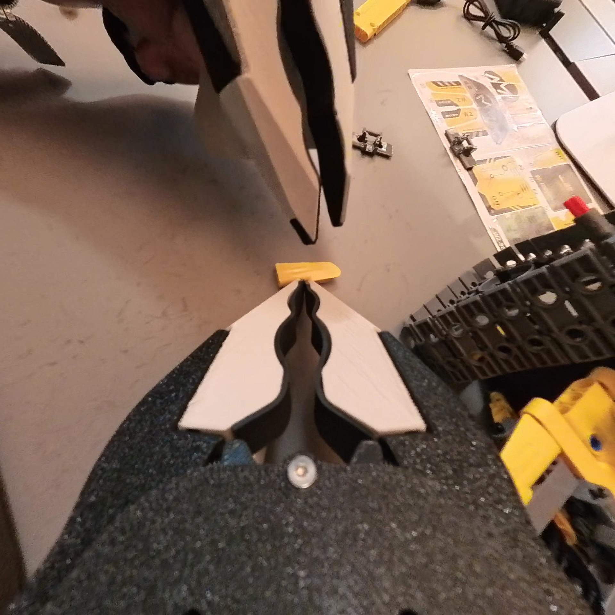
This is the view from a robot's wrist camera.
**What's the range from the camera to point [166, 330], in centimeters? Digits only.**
14.0

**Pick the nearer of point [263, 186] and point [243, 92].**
point [243, 92]

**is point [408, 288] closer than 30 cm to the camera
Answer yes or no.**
Yes.

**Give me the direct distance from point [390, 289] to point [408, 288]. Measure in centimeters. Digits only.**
1.3

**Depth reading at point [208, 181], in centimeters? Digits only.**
16.7

